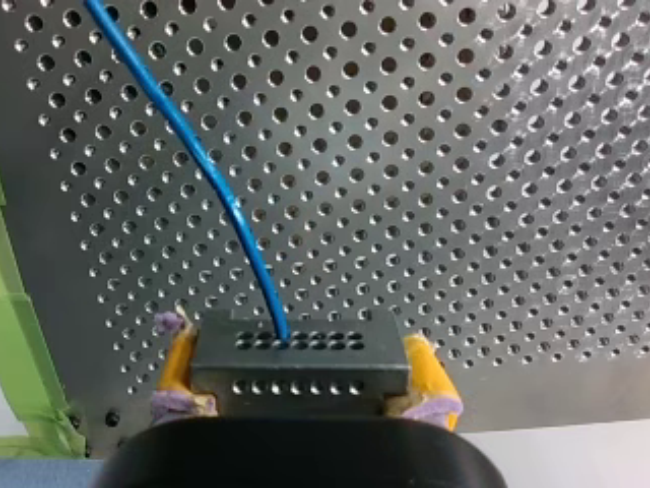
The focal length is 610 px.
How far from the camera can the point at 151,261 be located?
1.256ft

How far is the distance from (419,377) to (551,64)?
0.261 meters

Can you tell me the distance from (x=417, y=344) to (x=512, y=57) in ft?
0.794

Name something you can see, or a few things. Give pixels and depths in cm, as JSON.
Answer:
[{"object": "black connector", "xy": [297, 352], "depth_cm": 12.5}]

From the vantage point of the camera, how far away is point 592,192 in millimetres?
373

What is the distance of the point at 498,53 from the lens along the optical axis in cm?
33.3

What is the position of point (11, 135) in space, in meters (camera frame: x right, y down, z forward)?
(-0.177, -0.061, 0.339)

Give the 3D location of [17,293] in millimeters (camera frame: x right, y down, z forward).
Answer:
(-201, 32, 391)

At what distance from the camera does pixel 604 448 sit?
0.480 metres

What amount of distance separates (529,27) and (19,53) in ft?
0.875

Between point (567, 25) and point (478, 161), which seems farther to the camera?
point (478, 161)

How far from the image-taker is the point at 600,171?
1.203ft

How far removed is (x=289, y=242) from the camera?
15.00 inches

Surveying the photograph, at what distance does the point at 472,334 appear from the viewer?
1.383ft

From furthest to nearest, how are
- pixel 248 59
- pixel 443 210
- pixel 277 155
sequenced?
1. pixel 443 210
2. pixel 277 155
3. pixel 248 59

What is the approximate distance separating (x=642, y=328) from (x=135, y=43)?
1.206ft

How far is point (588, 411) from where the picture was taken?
0.461m

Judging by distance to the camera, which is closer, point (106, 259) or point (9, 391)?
point (106, 259)
